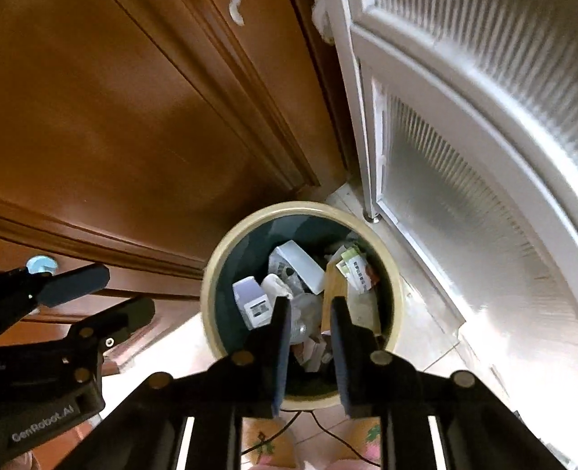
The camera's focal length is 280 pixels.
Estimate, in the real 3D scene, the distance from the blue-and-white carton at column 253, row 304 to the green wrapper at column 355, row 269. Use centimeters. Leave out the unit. 14.2
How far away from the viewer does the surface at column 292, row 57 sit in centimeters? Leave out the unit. 20.7
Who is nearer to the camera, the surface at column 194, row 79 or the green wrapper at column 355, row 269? surface at column 194, row 79
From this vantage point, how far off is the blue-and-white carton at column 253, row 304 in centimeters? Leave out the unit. 33.9
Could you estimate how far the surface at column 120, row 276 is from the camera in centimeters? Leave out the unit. 32.4
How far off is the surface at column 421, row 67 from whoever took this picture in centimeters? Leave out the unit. 11.4
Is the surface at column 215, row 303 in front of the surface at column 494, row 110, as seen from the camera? no
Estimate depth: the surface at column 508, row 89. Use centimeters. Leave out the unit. 8.0
